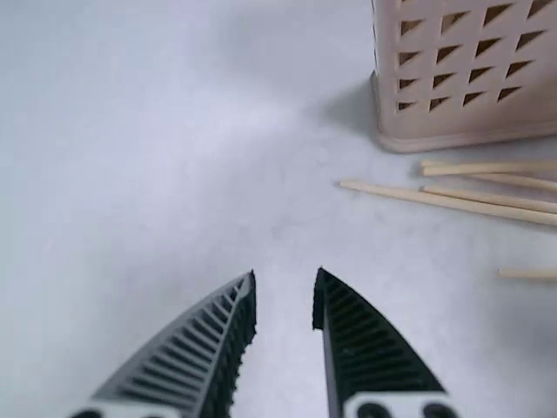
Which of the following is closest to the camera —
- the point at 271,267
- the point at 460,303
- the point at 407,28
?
the point at 407,28

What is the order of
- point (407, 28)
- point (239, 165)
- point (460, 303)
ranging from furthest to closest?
point (239, 165) → point (460, 303) → point (407, 28)

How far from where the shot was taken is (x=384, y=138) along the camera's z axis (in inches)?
8.65

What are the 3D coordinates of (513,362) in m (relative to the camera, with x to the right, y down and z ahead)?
(0.100, 0.065, 0.168)

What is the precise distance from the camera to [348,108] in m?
0.240

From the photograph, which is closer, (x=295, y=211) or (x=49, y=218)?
(x=295, y=211)

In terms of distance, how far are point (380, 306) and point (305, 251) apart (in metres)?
0.048

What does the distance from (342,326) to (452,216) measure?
0.403ft

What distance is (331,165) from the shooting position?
22.8cm

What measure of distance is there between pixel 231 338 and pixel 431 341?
116 mm

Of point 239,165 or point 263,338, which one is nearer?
point 263,338

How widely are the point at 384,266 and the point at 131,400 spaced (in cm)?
14.6

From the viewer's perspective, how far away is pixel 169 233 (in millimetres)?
238

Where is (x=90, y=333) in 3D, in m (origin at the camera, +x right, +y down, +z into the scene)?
(-0.107, 0.070, 0.225)

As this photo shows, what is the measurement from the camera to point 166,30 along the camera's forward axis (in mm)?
312

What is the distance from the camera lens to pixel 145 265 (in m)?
0.233

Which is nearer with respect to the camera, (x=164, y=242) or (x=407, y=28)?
(x=407, y=28)

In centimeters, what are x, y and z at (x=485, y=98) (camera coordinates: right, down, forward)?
(9.5, -5.1, 18.1)

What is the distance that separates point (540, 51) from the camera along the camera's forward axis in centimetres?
15.7

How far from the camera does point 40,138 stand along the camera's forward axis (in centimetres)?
29.9

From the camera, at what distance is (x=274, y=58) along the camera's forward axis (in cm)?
27.1

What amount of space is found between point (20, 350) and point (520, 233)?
0.280m

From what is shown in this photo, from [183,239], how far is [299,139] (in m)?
0.092
